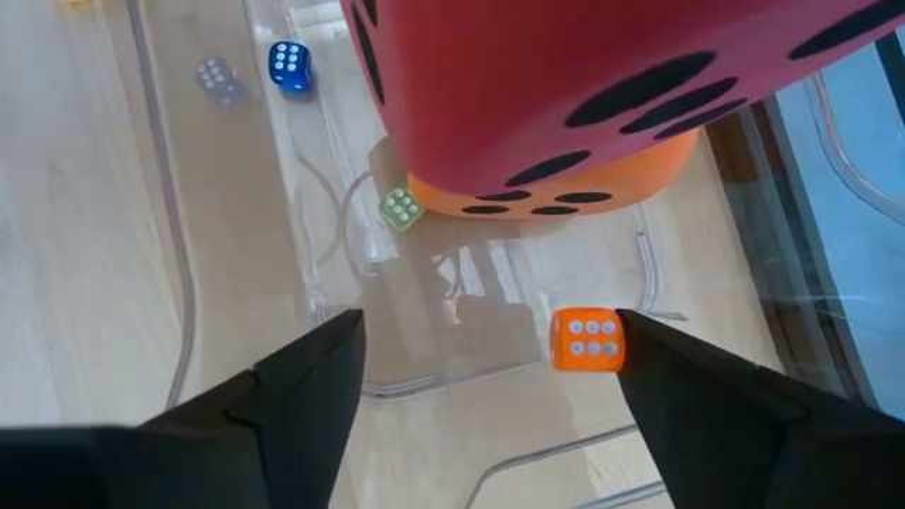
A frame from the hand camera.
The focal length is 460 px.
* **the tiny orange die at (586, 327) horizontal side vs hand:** right
